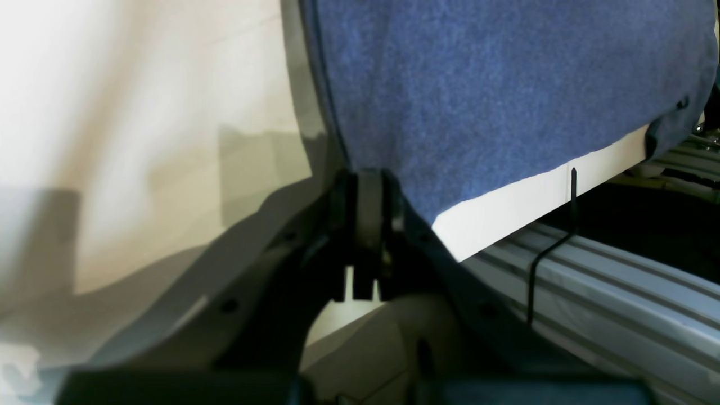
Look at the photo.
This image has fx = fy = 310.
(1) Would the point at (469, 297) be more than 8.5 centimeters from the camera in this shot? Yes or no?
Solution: No
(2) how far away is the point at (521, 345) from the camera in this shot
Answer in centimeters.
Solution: Roughly 5.4 centimeters
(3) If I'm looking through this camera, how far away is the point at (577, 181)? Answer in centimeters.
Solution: Roughly 23.7 centimeters
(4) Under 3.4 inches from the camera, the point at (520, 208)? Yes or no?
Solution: No
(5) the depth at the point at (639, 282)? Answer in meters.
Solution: Roughly 0.198 meters
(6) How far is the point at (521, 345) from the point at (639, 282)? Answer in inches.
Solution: Roughly 8.3 inches
